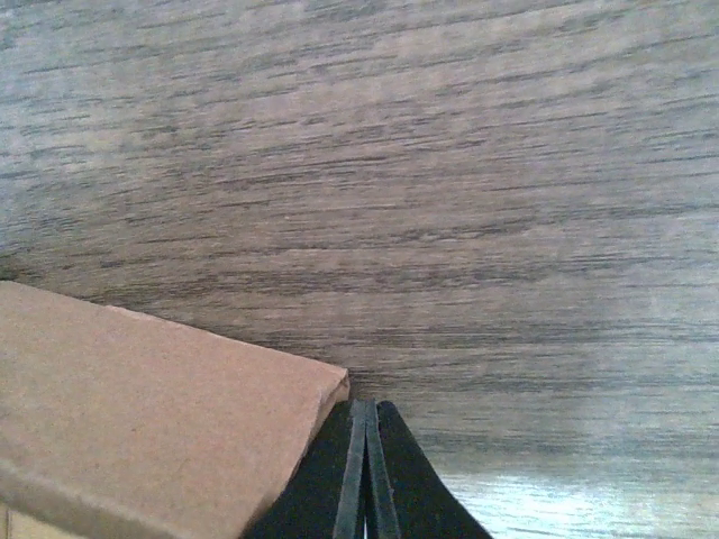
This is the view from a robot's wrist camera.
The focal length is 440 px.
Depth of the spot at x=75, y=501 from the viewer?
6.0 centimeters or so.
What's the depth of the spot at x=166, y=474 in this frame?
Looks like 6.6 centimeters.
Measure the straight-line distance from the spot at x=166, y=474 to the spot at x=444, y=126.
That's roughly 7.6 centimeters.
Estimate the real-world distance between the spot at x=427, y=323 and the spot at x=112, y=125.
About 8.2 centimeters apart.
